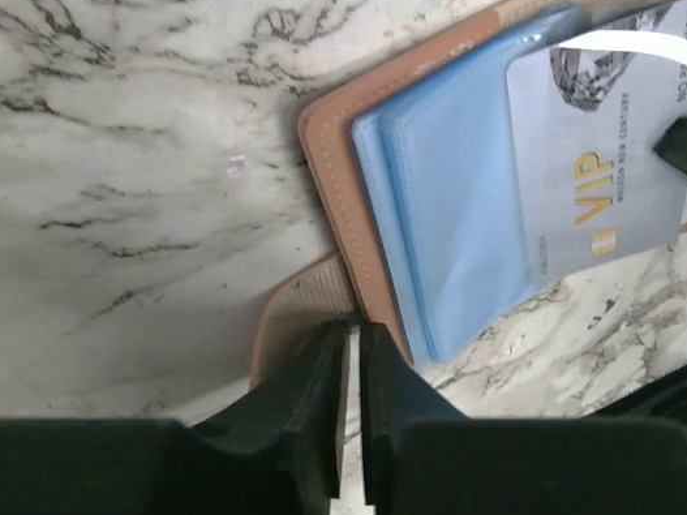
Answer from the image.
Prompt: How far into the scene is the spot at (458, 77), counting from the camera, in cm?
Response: Close to 11.8 cm.

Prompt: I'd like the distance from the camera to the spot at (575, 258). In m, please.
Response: It's about 0.172 m away.

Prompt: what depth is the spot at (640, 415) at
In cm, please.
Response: The depth is 37.6 cm.

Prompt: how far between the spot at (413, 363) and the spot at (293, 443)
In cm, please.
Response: Estimated: 10.0 cm.

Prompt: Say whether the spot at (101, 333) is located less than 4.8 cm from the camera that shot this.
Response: No

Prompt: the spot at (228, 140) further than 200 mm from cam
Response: No

